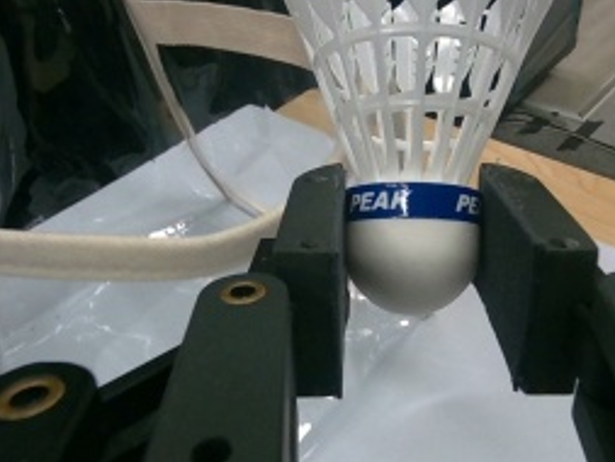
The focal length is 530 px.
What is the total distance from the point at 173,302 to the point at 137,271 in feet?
0.892

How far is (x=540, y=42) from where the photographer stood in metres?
1.644

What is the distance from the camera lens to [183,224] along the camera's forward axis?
1.412 feet

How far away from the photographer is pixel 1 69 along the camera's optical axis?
334 mm

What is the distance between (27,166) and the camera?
1.286 feet

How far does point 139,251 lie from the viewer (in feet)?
0.360

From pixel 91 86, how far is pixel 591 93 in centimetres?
182.1

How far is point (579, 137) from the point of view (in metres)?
1.571

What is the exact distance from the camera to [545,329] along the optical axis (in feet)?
0.243

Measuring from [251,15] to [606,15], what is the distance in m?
2.474

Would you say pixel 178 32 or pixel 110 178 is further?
pixel 110 178

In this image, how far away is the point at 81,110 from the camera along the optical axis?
1.278 feet

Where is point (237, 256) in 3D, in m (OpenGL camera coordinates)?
(-0.014, -0.005, -0.111)

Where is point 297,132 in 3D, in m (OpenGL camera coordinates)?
(-0.008, 0.095, -0.513)

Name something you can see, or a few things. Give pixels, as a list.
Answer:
- white shuttlecock (414, 113)

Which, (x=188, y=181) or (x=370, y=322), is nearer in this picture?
(x=370, y=322)

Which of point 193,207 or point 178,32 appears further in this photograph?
point 193,207

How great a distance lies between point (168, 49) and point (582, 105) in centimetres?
172.4
